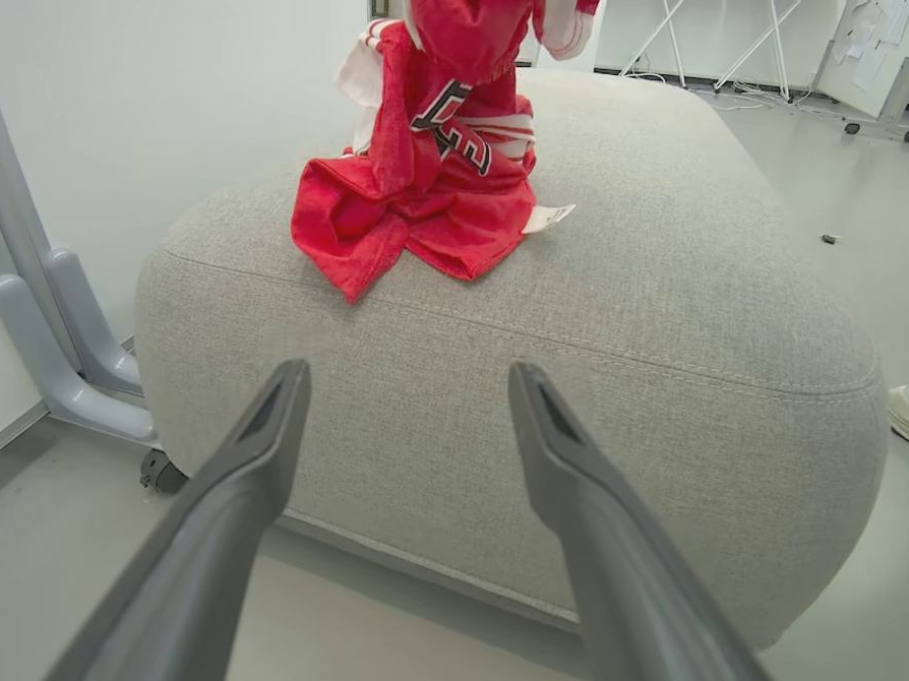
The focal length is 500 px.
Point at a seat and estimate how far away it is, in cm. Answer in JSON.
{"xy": [607, 335], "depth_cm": 28.1}
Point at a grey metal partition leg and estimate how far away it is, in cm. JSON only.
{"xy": [49, 335], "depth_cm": 54.9}
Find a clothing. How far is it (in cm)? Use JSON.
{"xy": [434, 183], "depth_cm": 34.5}
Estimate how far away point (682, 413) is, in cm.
26.6
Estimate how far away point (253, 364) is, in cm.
34.3
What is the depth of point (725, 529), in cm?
27.3
